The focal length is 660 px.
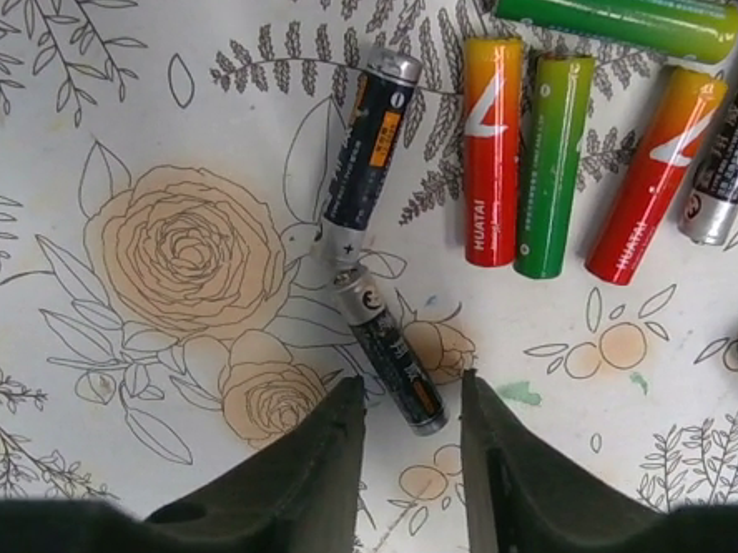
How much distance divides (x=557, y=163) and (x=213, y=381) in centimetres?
9.0

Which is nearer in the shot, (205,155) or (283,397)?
(205,155)

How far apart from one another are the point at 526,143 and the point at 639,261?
0.111 feet

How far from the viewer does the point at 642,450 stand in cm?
16.0

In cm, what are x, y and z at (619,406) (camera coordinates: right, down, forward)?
(6.1, 3.2, 15.5)

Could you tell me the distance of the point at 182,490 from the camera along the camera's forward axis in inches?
6.57

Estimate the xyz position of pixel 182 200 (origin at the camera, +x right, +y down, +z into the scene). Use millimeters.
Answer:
(-37, -15, 135)

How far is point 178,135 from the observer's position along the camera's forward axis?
0.426ft

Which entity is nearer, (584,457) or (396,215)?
(396,215)

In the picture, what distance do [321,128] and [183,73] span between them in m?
0.027

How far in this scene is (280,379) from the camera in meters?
0.153

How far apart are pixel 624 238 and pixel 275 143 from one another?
0.234ft

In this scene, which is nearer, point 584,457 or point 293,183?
point 293,183

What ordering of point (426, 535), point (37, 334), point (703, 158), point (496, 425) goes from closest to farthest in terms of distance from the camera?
point (496, 425) < point (703, 158) < point (37, 334) < point (426, 535)

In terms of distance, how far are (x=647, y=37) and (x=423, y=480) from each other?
113mm

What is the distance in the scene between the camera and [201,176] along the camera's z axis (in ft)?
0.437

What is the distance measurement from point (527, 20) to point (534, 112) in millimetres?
16

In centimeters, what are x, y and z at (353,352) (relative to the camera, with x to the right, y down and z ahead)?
(-0.3, 1.8, 14.9)

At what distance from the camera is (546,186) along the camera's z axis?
0.404 ft

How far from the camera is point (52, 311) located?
0.146 m

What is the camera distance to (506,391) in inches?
6.03

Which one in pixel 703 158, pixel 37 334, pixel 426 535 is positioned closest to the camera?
pixel 703 158

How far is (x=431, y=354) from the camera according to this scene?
149mm
